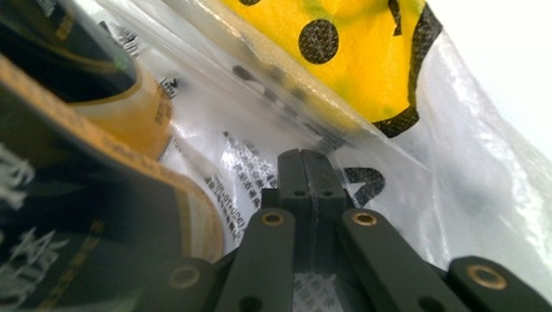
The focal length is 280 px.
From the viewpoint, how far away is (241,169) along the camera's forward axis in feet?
0.382

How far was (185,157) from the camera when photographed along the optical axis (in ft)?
0.399

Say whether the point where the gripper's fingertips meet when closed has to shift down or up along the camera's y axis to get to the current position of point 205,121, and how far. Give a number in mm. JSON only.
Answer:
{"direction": "up", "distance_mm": 23}

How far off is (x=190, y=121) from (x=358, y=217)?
9.4 centimetres

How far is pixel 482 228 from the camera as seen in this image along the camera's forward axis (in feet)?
0.384

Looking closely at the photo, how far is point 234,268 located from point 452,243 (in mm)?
106

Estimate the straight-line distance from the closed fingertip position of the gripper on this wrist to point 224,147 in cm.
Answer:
3.5

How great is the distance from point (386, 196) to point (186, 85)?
111 mm

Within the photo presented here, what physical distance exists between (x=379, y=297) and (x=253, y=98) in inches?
4.13

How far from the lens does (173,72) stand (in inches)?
5.76

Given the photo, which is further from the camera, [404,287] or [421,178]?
[421,178]

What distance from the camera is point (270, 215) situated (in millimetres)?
74

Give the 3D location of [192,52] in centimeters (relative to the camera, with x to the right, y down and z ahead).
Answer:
(-4.0, -4.9, 13.4)

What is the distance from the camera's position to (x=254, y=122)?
13.7 centimetres

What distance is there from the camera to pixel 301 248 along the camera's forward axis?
0.265 ft

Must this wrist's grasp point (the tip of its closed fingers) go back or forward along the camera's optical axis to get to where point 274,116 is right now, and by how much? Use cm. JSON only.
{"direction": "forward", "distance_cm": 2.6}

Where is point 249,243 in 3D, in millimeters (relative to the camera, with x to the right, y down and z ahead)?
(-6, 19, 62)

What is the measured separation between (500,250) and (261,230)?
0.103 m

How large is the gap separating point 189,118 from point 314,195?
3.20 inches

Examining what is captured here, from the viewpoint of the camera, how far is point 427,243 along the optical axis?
12.0cm

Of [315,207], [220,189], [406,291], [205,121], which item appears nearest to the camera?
[406,291]

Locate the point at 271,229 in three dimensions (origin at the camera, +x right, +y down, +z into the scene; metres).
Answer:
(-0.001, 0.018, 0.067)

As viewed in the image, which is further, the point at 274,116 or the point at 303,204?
the point at 274,116

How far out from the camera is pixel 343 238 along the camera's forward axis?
0.070 meters

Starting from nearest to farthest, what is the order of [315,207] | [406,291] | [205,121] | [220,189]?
[406,291] < [315,207] < [220,189] < [205,121]

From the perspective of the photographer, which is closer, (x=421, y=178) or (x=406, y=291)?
(x=406, y=291)

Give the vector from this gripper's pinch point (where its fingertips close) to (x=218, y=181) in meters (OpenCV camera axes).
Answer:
(-0.032, 0.004, 0.002)
